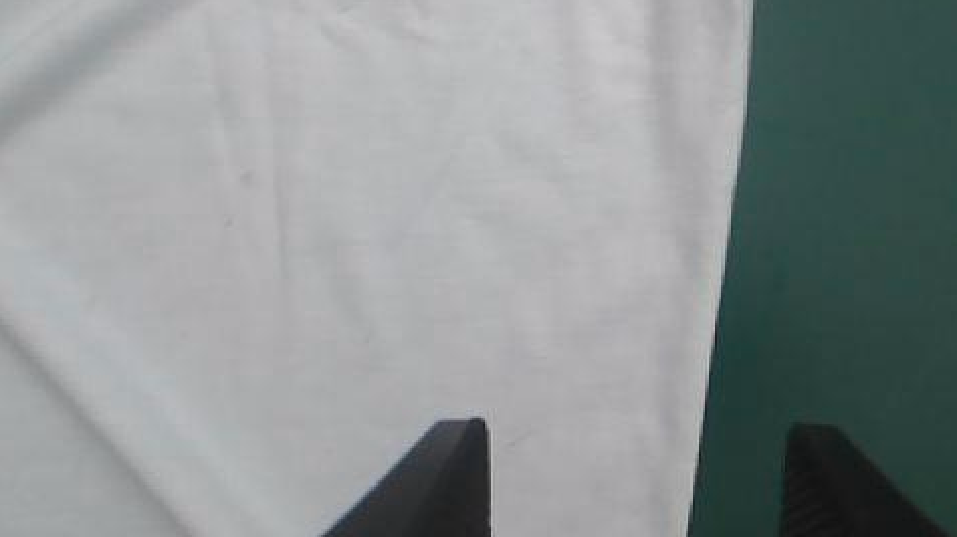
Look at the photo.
TCP correction for the white fabric located at (366, 81): Left by 8 centimeters; up by 1 centimeter.
gripper advance to level with the white fabric located at (366, 81): 20 centimeters.
